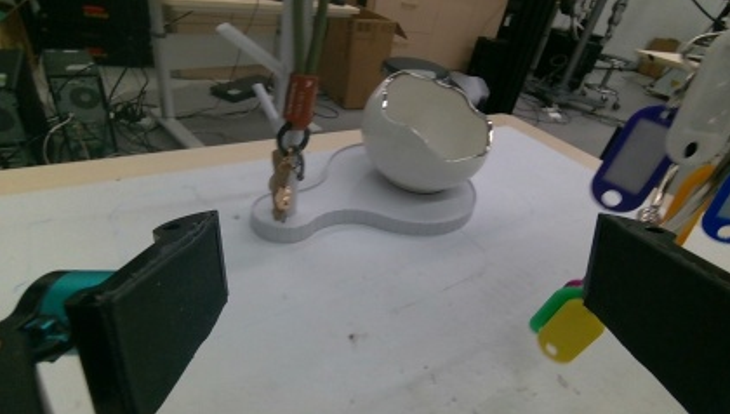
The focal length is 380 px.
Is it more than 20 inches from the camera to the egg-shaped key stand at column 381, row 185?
no

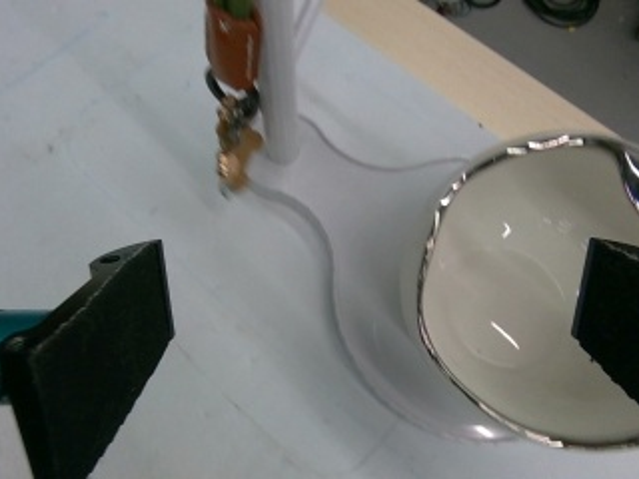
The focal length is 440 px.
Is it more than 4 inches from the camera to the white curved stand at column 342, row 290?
yes

